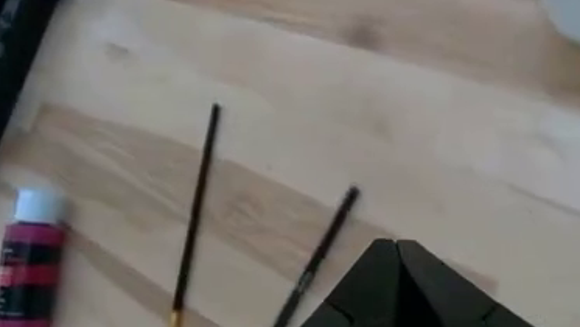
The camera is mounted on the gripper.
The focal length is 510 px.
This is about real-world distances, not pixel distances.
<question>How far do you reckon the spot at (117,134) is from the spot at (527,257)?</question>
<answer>28.5 cm</answer>
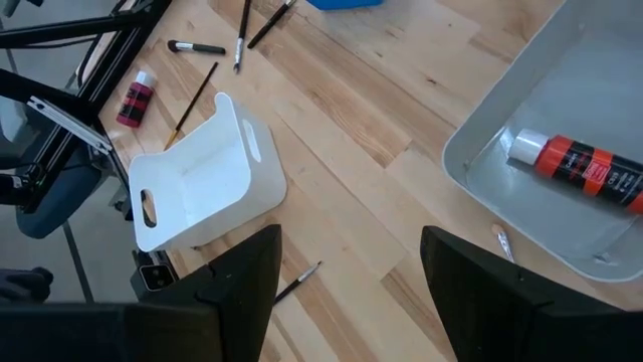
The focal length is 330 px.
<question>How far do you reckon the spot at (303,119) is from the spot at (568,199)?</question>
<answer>29.1 cm</answer>
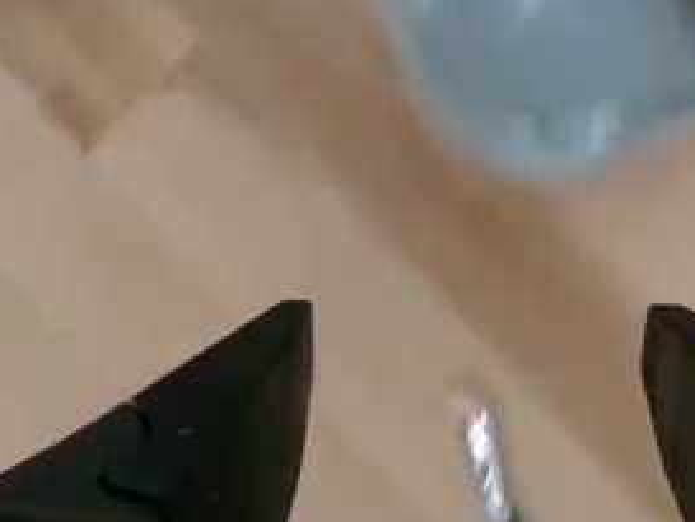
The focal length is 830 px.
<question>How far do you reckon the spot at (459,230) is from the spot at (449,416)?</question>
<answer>5.1 cm</answer>
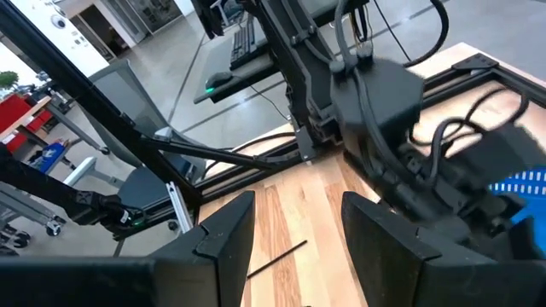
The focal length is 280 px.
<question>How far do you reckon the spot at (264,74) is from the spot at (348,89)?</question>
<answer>88.3 cm</answer>
